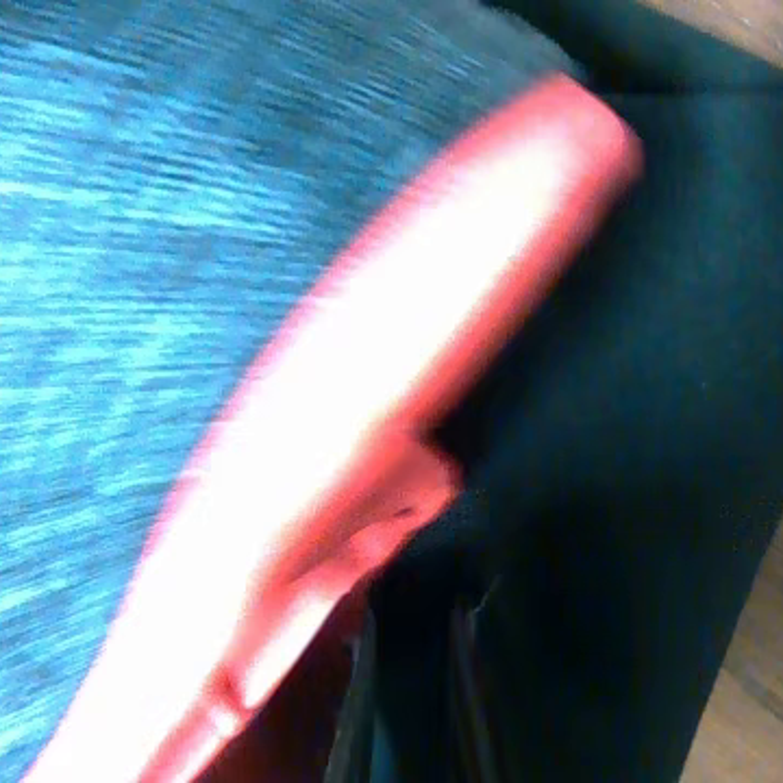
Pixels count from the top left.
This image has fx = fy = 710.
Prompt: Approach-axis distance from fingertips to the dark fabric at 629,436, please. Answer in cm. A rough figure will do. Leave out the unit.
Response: 4

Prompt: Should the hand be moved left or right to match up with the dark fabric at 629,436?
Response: right

